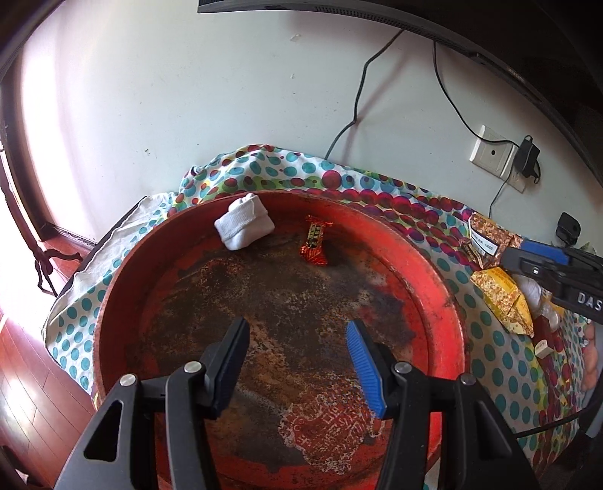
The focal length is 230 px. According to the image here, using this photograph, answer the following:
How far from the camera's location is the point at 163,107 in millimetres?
377

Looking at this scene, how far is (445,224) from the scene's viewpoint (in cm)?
35.2

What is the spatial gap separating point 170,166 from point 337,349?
0.563m

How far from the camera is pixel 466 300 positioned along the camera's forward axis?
9.45 inches

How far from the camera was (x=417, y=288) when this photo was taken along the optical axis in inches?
9.25

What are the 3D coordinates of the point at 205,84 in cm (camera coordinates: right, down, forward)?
(-18.6, -35.2, 33.8)

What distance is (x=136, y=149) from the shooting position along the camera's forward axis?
464 millimetres

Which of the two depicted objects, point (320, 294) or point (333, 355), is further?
point (320, 294)

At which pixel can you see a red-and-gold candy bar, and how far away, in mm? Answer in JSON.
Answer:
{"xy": [314, 241], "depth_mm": 249}

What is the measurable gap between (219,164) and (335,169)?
209 mm

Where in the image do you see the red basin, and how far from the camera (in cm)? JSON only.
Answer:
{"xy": [433, 271], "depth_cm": 21.4}

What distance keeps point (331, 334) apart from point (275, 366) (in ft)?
0.189

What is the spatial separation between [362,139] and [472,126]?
22.7cm

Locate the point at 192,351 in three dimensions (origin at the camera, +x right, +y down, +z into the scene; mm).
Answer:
(-88, 76, 167)

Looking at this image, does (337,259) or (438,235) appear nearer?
(337,259)

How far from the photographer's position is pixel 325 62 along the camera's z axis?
0.924ft

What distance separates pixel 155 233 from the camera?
203 millimetres

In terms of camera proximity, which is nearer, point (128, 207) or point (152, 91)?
point (152, 91)

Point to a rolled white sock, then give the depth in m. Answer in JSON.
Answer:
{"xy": [244, 221], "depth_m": 0.229}

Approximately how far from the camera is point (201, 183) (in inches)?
14.70
